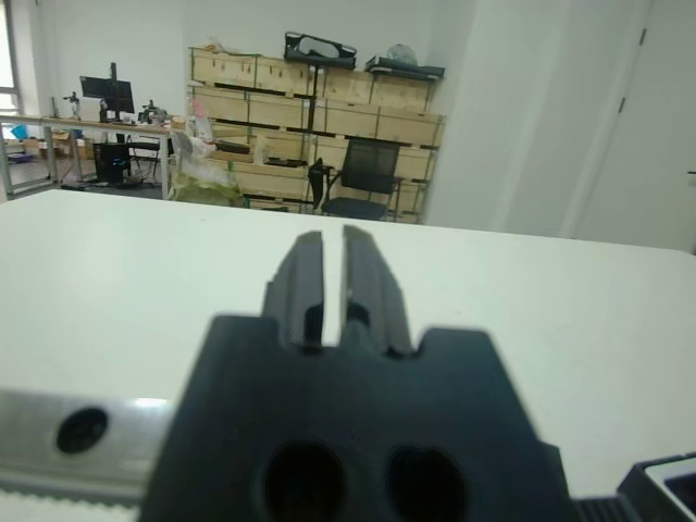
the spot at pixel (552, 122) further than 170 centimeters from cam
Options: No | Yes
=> Yes
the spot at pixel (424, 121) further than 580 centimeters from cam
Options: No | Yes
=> No
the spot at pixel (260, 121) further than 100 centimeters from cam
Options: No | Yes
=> Yes
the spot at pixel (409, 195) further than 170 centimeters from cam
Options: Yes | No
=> Yes
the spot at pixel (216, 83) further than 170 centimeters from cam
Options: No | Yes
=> Yes
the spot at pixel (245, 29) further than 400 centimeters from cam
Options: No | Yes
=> No
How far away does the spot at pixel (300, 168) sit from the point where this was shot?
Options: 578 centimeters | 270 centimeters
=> 270 centimeters
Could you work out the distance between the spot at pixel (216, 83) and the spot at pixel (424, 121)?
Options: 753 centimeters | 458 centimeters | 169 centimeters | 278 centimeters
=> 169 centimeters
